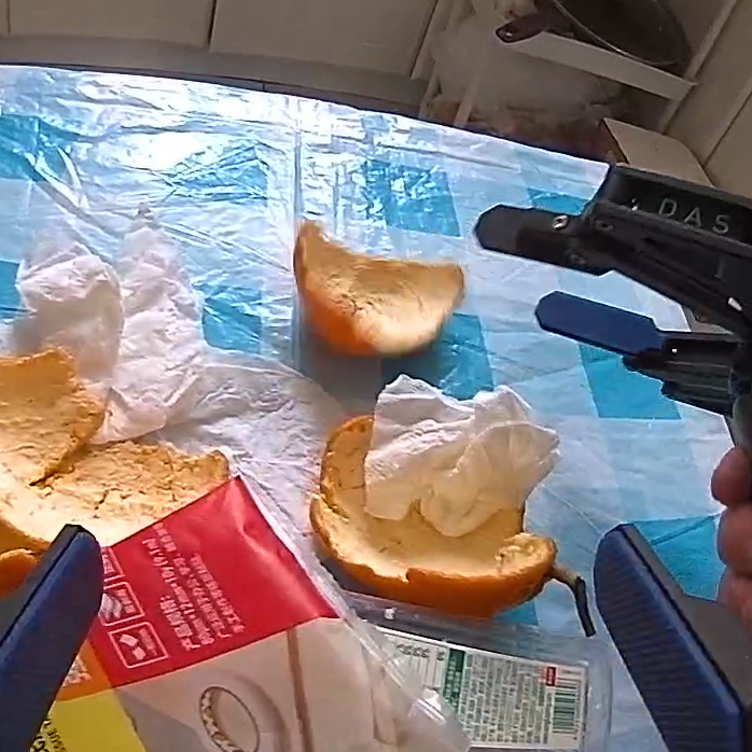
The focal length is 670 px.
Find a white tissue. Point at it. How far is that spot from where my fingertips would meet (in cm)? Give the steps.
Where the fingertips would meet: pixel (344, 525), depth ≈ 13.1 cm
White tissue: pixel (459, 460), depth ≈ 22.3 cm
Ahead = object depth - fingertip depth = 22.3 - 13.1 = 9.2 cm
Right of the fingertips ≈ 3.9 cm
Down from the fingertips ≈ 0.2 cm
Distance = √(ahead² + right² + down²) = √(9.2² + 3.9² + 0.2²) = 10.0 cm
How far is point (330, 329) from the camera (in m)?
0.277
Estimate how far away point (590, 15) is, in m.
0.851
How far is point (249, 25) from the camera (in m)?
1.019
